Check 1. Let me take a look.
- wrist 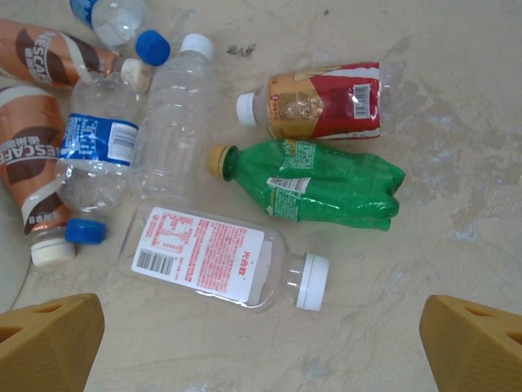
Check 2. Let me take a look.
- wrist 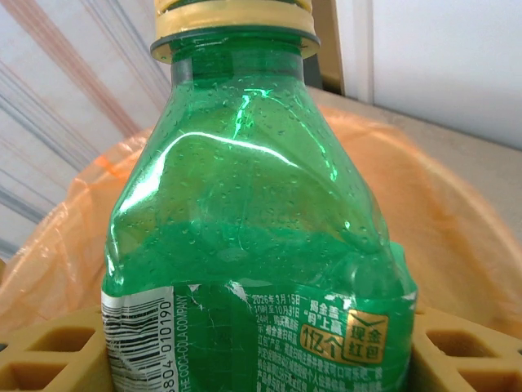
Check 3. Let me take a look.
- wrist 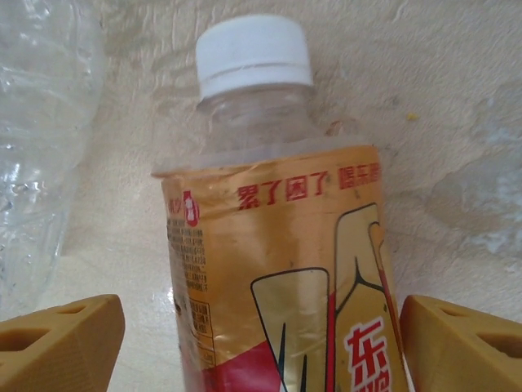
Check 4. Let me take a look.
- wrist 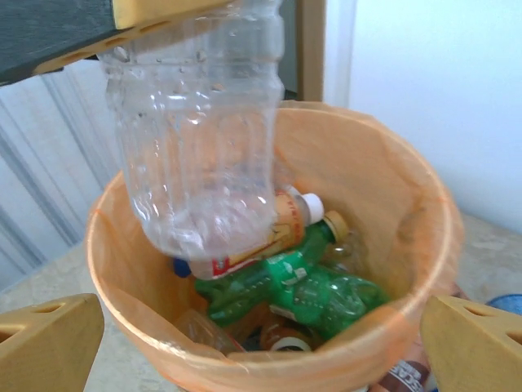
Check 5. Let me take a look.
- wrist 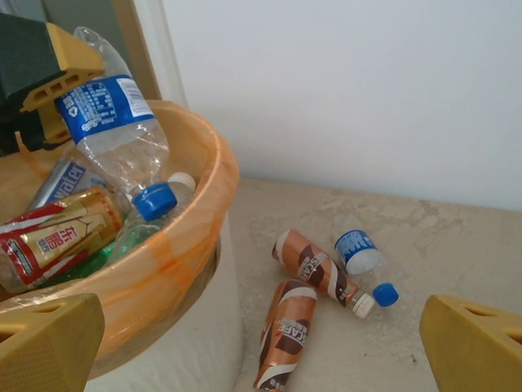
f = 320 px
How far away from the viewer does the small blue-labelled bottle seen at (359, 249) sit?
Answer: 476 millimeters
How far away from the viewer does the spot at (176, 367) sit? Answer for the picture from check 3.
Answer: 159 millimeters
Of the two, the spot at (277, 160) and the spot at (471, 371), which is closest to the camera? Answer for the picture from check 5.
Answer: the spot at (471, 371)
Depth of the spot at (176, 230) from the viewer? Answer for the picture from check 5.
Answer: 198 millimeters
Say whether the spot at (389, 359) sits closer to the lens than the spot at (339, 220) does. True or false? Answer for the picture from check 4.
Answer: true
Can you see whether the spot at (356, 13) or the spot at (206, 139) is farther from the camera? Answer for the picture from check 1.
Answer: the spot at (356, 13)
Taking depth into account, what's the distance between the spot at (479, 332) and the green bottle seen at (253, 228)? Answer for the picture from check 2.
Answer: 54 millimeters
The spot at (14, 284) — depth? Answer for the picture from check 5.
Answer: 253 millimeters
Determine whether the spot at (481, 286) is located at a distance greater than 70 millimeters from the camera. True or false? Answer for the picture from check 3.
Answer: true
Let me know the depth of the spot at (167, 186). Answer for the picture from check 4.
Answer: 118 millimeters
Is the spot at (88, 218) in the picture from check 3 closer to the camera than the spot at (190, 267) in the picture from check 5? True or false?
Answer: true
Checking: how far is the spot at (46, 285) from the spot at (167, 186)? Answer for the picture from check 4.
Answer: 593 millimeters
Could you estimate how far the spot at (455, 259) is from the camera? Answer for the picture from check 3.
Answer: 105 millimeters
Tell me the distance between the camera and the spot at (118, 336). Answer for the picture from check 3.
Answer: 90 millimeters
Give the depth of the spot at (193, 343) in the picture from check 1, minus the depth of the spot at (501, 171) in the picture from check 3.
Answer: 168 millimeters
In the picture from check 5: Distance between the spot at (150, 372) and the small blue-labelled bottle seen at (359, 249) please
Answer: 331 millimeters
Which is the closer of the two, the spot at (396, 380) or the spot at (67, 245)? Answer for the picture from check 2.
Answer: the spot at (396, 380)
